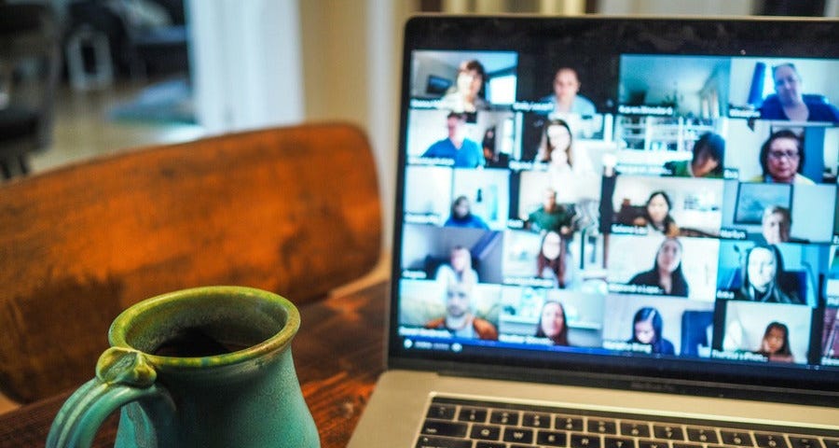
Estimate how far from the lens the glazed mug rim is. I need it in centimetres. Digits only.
53.0
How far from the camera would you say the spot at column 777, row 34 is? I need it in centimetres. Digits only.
61.3
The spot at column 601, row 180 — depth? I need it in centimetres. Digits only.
63.8
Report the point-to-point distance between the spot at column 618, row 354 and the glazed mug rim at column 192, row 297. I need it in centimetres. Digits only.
24.7
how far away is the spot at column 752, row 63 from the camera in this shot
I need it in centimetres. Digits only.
61.9
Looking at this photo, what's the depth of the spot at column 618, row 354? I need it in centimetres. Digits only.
64.2
